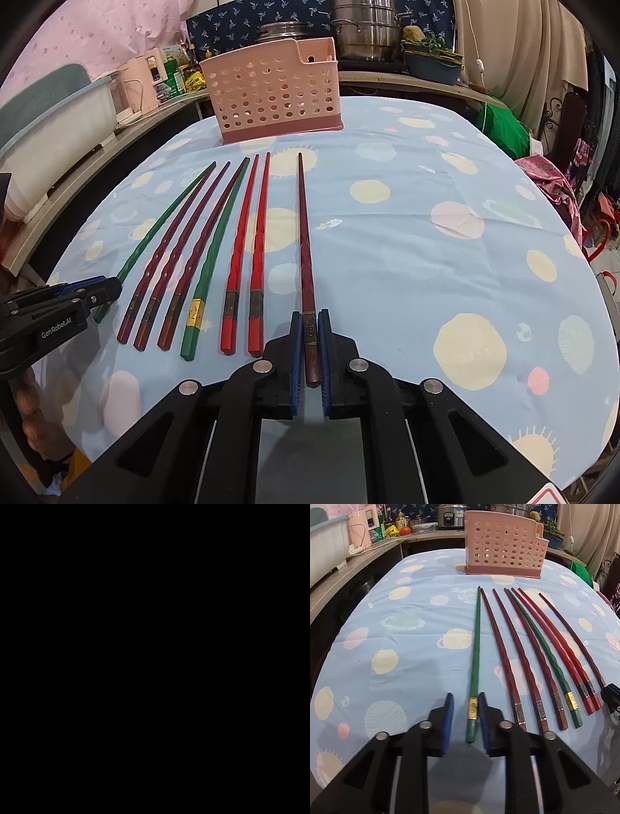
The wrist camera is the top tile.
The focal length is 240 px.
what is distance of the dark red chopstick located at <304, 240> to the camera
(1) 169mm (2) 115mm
(1) 169mm
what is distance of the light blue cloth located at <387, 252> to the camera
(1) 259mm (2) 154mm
(2) 154mm
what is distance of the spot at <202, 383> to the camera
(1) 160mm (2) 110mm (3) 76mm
(2) 110mm
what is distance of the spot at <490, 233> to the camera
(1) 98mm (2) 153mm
(2) 153mm
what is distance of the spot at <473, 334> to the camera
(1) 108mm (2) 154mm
(1) 108mm
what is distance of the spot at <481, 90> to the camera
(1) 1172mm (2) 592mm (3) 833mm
(2) 592mm
